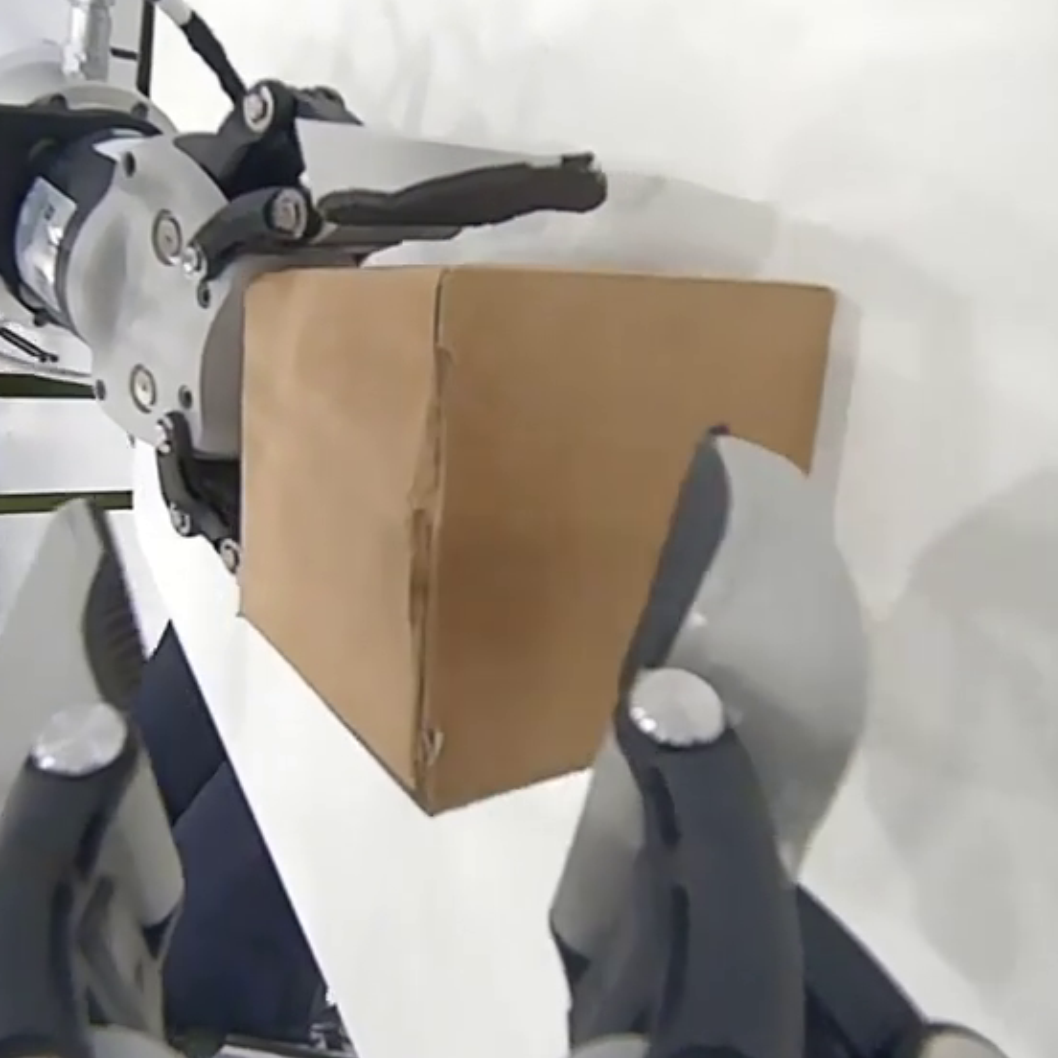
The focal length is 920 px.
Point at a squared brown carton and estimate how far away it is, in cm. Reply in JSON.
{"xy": [472, 453], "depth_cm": 13.4}
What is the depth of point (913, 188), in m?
0.15
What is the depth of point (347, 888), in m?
0.39
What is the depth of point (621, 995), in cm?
6.7
